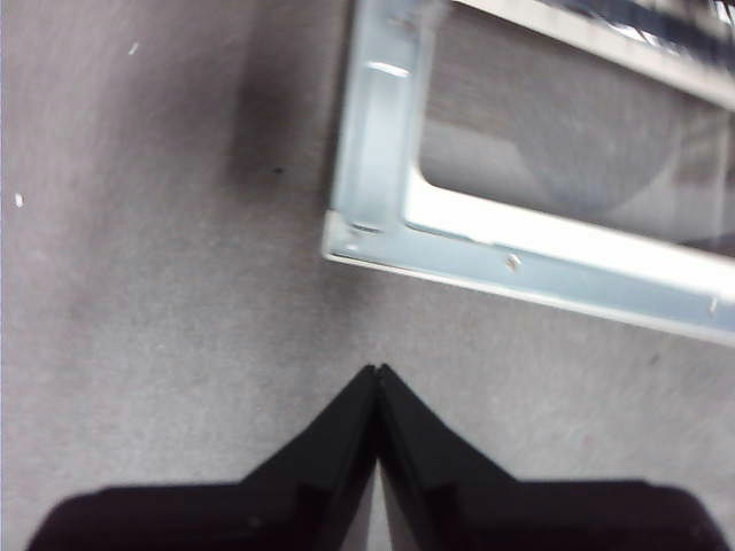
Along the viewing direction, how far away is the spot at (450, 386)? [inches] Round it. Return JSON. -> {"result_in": 10}
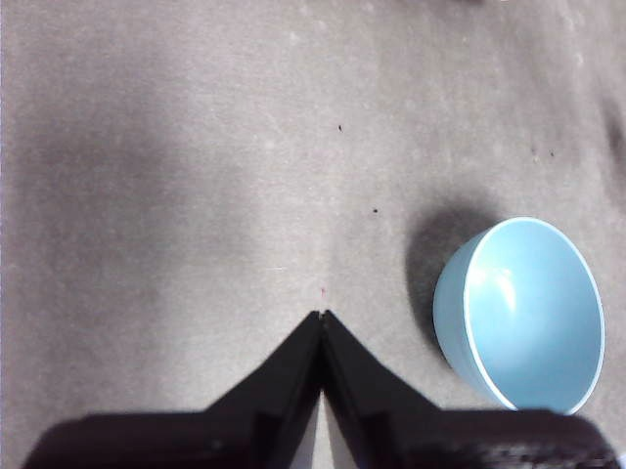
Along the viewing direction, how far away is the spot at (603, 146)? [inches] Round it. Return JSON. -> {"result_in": 17}
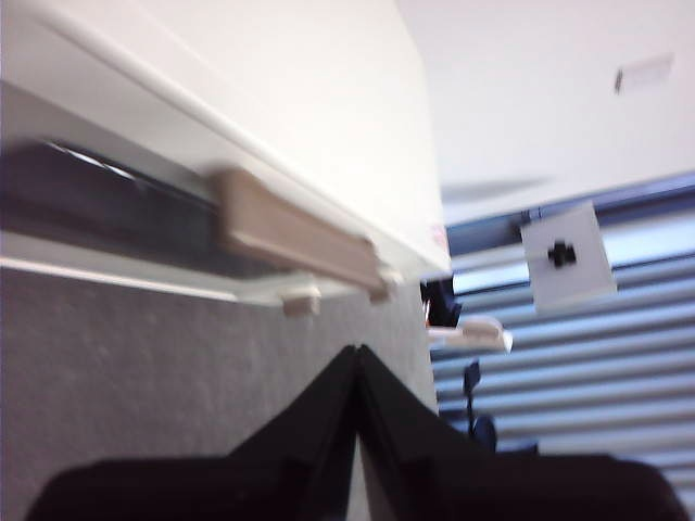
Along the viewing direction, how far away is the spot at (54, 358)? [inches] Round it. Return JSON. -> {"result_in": 11}
